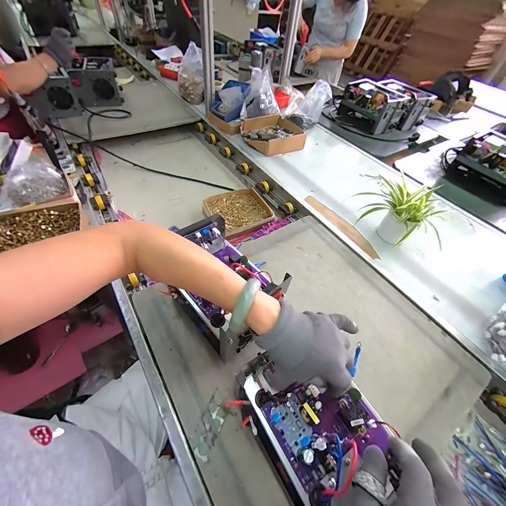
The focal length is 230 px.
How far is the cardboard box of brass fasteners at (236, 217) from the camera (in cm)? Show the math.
Edge pixels: (204, 216), (256, 191)
True span ≈ 21.4 cm
Span in pixels = √((256 − 204)² + (216 − 191)²) = 58 px
Distance from the camera = focal length × true span / span in pixels = 230 × 21.4 / 58 = 84.9 cm
